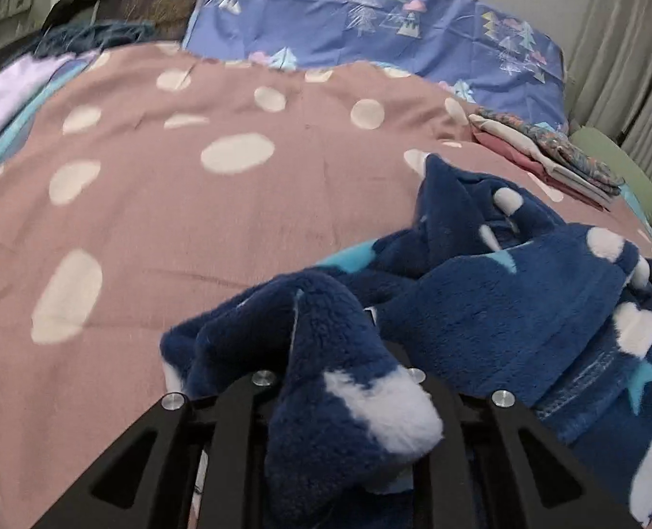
(1) Does the gap between the lens and pixel 285,97 exceed 300 millimeters?
Solution: yes
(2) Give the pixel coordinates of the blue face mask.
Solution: no blue face mask in view
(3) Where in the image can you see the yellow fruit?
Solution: not found
(4) Point to a navy fleece garment, then give the depth in millimeters.
Solution: 509,318, 109 millimeters
